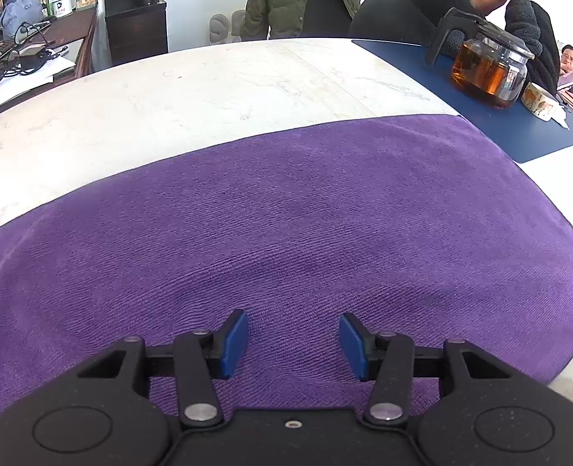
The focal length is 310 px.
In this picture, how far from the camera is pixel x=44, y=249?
184 millimeters
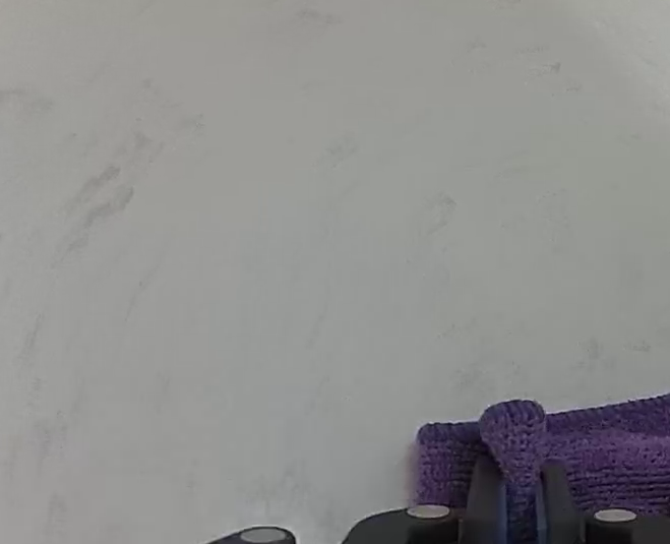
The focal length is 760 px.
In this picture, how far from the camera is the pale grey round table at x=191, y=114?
226 millimeters
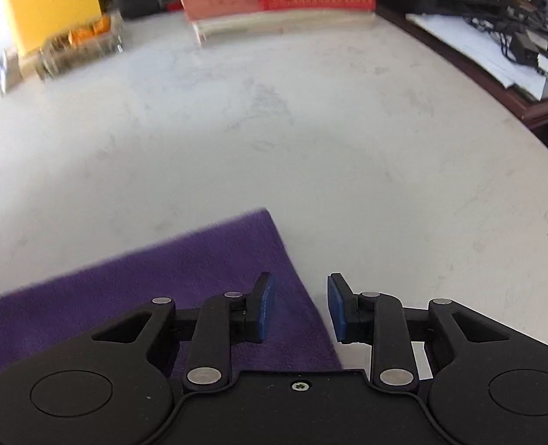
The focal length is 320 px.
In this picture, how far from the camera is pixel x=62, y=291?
180 millimeters
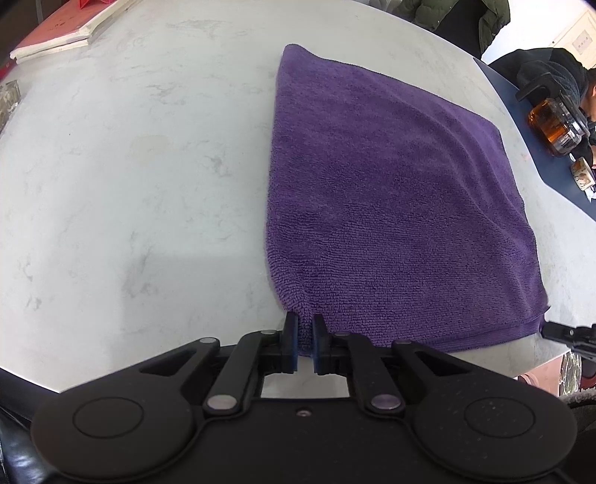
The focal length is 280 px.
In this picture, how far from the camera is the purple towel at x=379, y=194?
220 millimeters
